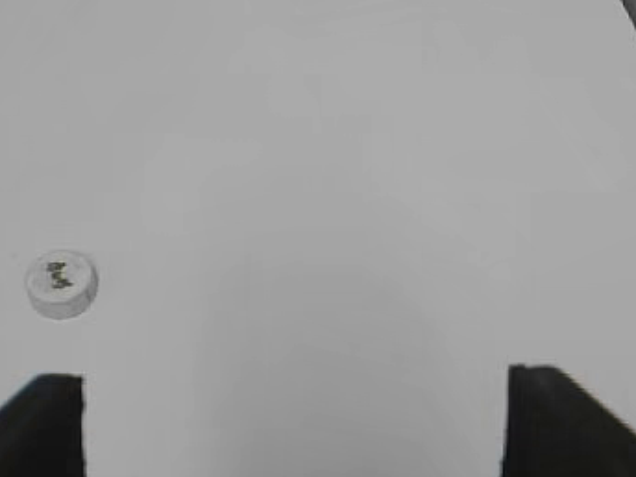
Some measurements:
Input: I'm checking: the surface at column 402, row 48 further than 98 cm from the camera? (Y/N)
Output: N
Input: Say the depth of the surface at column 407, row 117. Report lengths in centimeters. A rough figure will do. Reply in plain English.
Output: The depth of the surface at column 407, row 117 is 48 cm.
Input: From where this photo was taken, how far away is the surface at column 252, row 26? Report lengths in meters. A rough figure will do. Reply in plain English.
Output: The distance between the lens and the surface at column 252, row 26 is 0.52 m.
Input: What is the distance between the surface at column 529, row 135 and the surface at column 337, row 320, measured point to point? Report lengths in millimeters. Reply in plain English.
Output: The surface at column 529, row 135 and the surface at column 337, row 320 are 155 mm apart.
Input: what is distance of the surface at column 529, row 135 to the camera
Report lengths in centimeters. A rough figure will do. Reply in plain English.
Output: The estimated depth of the surface at column 529, row 135 from the camera is 48 cm.
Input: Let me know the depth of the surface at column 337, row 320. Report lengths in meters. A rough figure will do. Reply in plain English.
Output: The distance from the camera to the surface at column 337, row 320 is 0.41 m.
